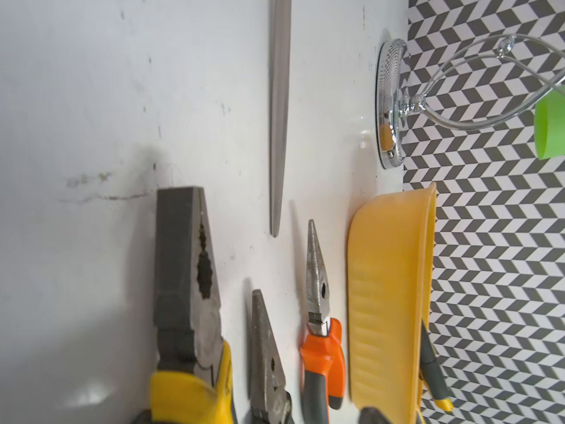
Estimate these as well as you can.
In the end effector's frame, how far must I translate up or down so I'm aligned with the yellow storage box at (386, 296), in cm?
Down 6.4 centimetres
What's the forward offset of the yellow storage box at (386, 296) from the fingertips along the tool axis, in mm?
156 millimetres
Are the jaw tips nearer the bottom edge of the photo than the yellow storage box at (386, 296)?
Yes
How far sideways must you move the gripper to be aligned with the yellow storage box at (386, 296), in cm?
Right 12.9 centimetres
